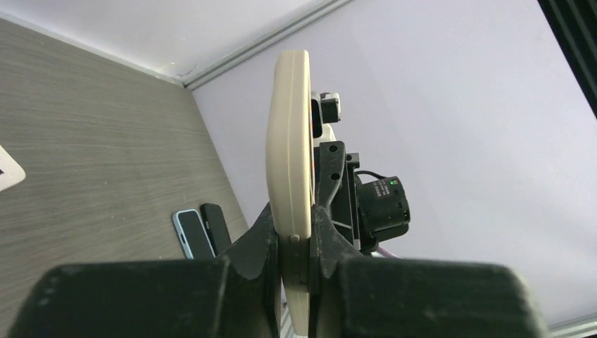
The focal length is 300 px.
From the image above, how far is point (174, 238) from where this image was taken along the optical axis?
0.577 m

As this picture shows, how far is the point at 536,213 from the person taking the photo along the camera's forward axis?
75.9 cm

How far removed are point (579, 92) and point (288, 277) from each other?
0.954 meters

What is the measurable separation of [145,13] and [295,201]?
655 mm

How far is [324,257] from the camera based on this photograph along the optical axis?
0.077m

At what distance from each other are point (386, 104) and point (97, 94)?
664 millimetres

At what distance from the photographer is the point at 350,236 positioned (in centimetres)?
24.8

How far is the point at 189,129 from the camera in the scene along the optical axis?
2.649ft

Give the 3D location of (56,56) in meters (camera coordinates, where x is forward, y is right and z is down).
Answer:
(0.499, -0.401, -0.187)

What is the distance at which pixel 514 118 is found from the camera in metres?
0.761

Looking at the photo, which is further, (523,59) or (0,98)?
(523,59)

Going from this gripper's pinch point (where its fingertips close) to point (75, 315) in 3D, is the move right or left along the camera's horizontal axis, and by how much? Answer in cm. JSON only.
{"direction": "left", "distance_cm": 1.9}

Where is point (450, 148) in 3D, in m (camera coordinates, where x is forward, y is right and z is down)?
(0.794, 0.398, -0.056)

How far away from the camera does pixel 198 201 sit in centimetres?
70.6

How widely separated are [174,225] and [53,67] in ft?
1.084

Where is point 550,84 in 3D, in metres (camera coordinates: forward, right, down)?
(0.742, 0.623, -0.209)

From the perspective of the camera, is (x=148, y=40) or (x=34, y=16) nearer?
(x=34, y=16)

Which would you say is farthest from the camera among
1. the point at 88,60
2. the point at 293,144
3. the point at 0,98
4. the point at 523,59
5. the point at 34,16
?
the point at 523,59

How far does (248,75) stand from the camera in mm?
897

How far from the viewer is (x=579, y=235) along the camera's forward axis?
74.2cm

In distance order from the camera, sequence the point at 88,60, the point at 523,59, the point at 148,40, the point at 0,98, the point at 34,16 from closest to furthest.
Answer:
the point at 0,98 < the point at 34,16 < the point at 88,60 < the point at 148,40 < the point at 523,59

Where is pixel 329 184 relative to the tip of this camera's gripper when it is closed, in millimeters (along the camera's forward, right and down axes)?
(86, 27, -7)

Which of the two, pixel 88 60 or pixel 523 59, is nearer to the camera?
pixel 88 60

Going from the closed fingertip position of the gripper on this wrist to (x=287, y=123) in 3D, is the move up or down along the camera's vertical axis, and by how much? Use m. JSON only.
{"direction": "up", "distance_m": 0.033}

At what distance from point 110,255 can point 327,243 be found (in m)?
0.459

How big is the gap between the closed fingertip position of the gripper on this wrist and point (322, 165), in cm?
11.2

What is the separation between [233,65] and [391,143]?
50.7 centimetres
